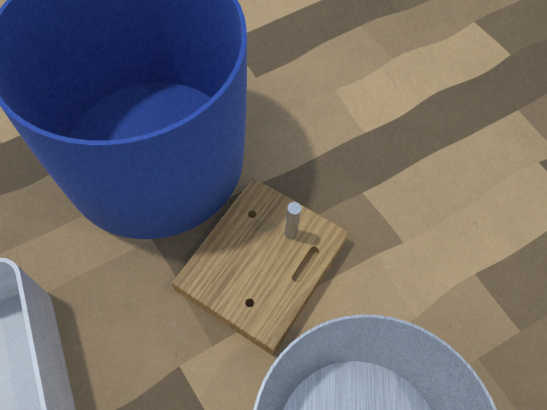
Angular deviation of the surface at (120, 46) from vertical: 2°
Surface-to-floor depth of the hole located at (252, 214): 0.6 cm
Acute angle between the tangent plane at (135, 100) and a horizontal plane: 0°
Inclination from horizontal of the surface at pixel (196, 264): 0°
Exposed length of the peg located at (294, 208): 3.3 cm
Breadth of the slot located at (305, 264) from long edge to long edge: 0.6 cm
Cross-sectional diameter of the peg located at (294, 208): 0.7 cm
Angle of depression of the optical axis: 63°
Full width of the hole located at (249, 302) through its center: 0.5 cm
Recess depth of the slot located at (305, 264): 0.6 cm
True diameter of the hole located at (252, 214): 0.5 cm
